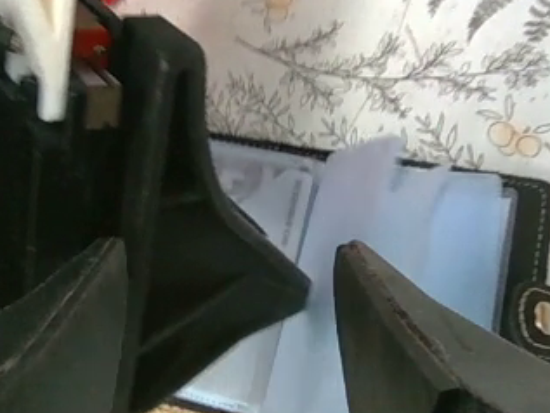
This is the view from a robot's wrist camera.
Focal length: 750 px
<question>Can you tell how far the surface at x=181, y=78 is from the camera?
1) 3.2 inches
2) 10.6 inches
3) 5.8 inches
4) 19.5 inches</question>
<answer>3)</answer>
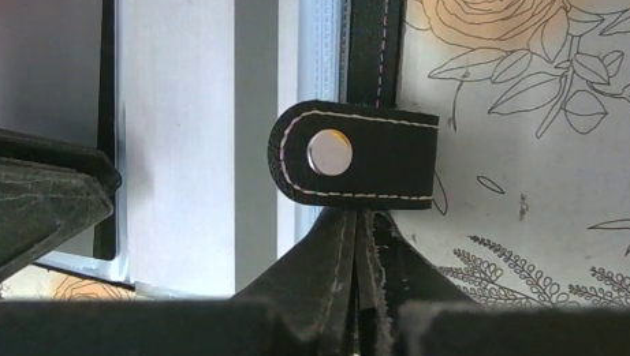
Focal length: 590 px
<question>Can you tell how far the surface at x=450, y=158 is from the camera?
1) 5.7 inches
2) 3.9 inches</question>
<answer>1)</answer>
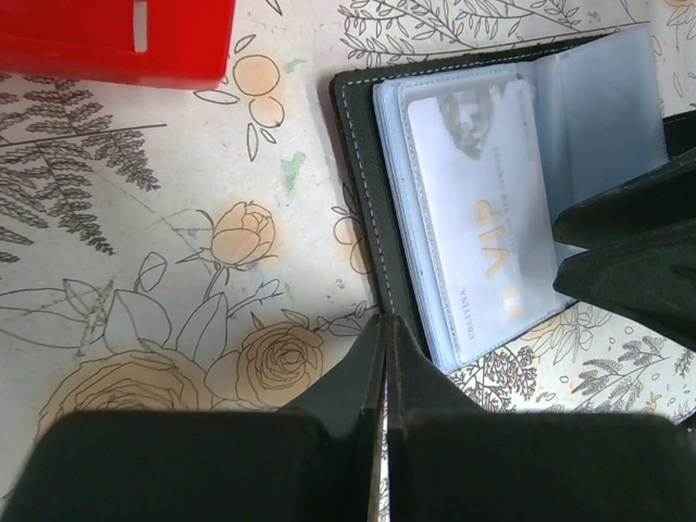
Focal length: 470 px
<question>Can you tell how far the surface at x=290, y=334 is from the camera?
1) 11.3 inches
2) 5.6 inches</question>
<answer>2)</answer>
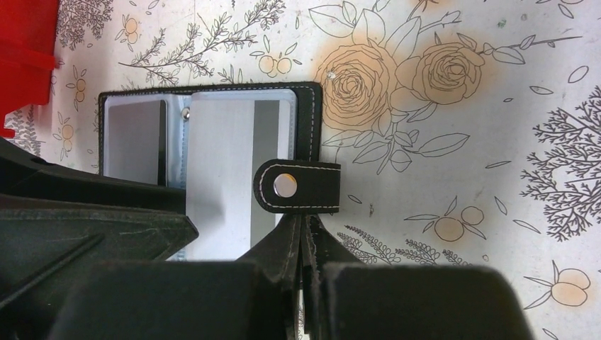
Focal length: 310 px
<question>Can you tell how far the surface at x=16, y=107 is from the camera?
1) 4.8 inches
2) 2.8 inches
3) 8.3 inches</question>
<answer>3)</answer>
